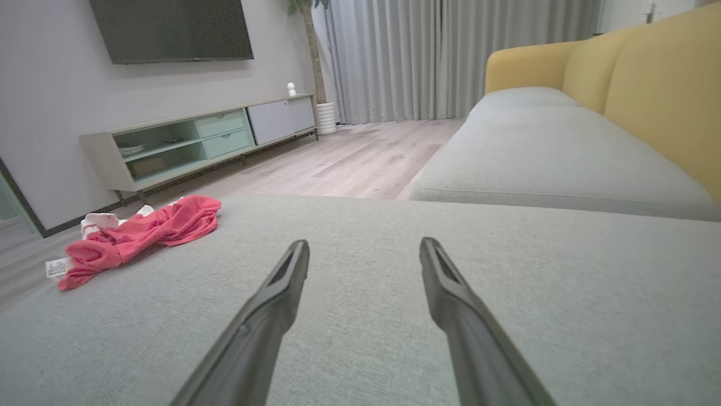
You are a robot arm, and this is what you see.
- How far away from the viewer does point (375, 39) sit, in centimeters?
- Around 349.3 cm
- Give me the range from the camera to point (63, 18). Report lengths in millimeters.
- Around 1483 mm
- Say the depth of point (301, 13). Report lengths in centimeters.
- Around 320.4 cm
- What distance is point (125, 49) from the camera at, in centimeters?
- Around 173.0 cm
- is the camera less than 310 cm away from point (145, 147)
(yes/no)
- Yes
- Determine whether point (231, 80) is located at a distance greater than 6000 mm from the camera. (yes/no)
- No
